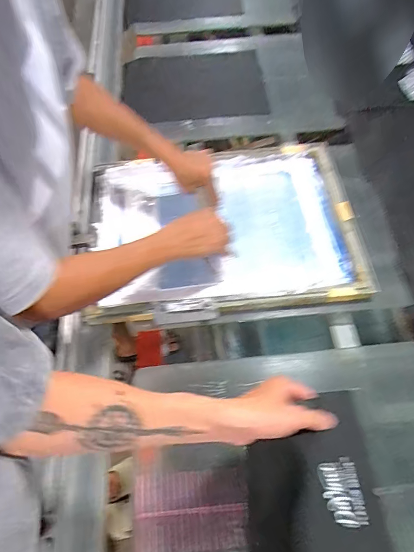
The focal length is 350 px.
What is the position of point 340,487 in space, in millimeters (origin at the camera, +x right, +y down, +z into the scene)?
(209, 333, 545)

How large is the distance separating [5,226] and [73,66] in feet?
1.258

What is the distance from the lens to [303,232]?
76.7 centimetres

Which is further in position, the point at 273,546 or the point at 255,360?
the point at 255,360

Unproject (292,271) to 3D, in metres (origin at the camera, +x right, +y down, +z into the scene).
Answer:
(0.182, -0.010, 0.736)

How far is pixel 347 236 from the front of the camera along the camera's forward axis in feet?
2.508

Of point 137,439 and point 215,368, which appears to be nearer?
point 137,439

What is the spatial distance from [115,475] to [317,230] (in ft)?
3.459

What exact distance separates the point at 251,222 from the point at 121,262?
1.303 feet

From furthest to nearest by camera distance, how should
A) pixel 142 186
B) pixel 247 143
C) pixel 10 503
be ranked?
1. pixel 247 143
2. pixel 142 186
3. pixel 10 503

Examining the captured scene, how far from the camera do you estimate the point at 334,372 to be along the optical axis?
62.7cm

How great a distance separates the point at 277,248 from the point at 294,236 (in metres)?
0.050

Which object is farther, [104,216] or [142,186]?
[142,186]

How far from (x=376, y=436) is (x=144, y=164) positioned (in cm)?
75.6

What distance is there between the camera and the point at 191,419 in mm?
384

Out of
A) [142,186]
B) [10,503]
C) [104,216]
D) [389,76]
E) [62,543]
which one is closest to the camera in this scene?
[10,503]

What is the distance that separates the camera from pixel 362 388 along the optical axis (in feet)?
2.010

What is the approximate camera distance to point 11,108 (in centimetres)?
34.5

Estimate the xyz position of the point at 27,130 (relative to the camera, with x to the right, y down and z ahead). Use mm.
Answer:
(-192, -156, 372)

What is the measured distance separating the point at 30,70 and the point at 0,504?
0.478 metres

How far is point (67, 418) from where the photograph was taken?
0.347m

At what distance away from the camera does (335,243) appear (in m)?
0.758

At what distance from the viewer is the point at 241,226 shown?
0.782m
